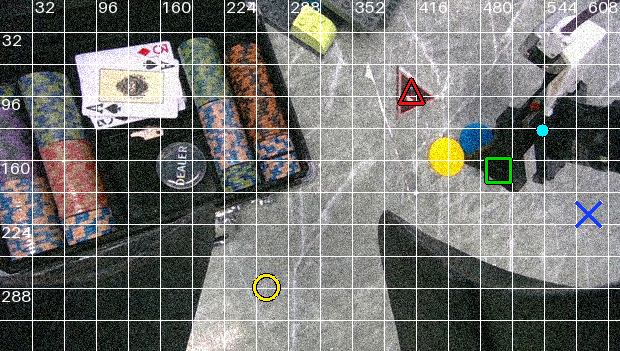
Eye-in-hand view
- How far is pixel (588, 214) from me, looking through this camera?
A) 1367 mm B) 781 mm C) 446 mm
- C
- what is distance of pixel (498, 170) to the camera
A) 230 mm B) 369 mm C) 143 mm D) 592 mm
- B
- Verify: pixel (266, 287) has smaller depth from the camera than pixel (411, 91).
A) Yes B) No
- A
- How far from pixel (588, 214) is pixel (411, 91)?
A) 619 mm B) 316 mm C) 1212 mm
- B
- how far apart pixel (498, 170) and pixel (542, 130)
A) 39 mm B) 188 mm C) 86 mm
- C
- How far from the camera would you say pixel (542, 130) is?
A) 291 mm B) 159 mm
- A
